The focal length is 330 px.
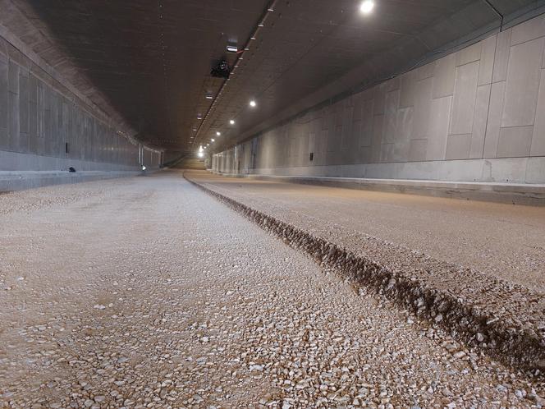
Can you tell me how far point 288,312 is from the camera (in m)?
1.64

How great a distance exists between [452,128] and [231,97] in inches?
618

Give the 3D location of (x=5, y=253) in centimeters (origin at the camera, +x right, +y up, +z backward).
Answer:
(-208, -38, -259)

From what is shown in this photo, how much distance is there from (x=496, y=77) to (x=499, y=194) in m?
3.54

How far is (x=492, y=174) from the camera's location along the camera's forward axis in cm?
905

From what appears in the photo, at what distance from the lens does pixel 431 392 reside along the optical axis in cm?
107

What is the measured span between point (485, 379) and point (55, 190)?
10.9 meters

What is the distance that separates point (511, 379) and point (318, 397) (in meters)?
0.68

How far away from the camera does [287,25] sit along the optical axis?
1155cm

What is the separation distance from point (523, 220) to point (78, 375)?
18.2ft

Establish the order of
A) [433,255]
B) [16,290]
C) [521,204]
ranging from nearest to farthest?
[16,290]
[433,255]
[521,204]

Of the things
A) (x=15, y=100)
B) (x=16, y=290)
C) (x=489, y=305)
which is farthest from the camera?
(x=15, y=100)

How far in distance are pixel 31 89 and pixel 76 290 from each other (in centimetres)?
1489

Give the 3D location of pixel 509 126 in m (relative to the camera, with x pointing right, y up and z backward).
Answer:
(6.25, 2.07, -8.76)

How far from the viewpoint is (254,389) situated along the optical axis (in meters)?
1.05

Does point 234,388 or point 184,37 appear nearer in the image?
point 234,388

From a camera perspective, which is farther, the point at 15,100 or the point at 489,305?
the point at 15,100

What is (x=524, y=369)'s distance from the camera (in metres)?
1.17

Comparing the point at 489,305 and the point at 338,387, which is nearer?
the point at 338,387

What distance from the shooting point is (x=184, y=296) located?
5.89 ft

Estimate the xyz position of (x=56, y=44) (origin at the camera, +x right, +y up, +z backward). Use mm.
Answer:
(-8719, 6436, -13383)

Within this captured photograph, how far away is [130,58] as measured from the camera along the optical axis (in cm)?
1516

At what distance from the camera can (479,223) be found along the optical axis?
420 centimetres
